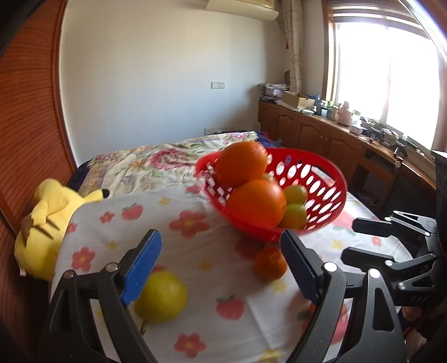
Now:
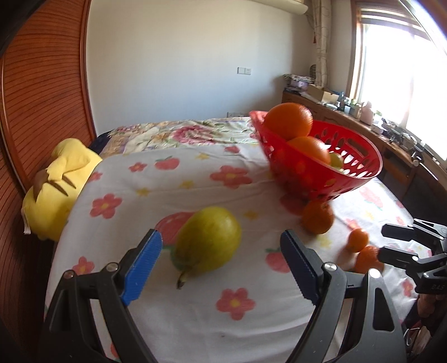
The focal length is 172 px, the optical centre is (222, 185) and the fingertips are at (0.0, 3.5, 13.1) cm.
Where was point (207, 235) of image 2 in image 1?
[152, 301]
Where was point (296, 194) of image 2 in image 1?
[252, 238]
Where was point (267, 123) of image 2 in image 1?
[217, 171]
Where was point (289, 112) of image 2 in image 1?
[240, 154]
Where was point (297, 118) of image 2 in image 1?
[250, 158]
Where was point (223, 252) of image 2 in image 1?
[169, 312]
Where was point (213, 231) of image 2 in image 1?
[157, 298]
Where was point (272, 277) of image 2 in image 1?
[222, 324]
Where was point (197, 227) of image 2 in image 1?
[144, 294]
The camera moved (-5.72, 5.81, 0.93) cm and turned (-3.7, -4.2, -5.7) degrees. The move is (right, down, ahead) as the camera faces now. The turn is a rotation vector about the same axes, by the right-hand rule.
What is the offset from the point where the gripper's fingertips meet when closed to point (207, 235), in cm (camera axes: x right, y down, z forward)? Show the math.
Match in image 1: (152, 301)
Lens distortion: too large to triangulate
Estimated depth: about 13.5 cm
Right of the camera = (x - centre x) * depth / focal length = (207 - 222) * 13.5 / 172 = -1.2 cm
Down from the camera = (y - centre y) * depth / focal length = (235 - 185) * 13.5 / 172 = 3.9 cm
From the fingertips = (right, down, depth) - fingertips = (-1.2, 3.9, 13.5) - (0.0, 3.5, 13.1) = (-1.2, 0.4, 0.4) cm
Between the fingers? yes
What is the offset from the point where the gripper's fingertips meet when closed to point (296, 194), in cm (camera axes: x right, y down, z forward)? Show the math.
Match in image 1: (252, 238)
Lens distortion: too large to triangulate
Estimated depth: about 25.0 cm
Right of the camera: about 11.6 cm
Down from the camera: about 1.4 cm
From the fingertips = (right, down, depth) - fingertips = (11.6, 1.4, 25.0) - (0.0, 3.5, 13.1) = (11.6, -2.1, 11.9) cm
Between the fingers? no
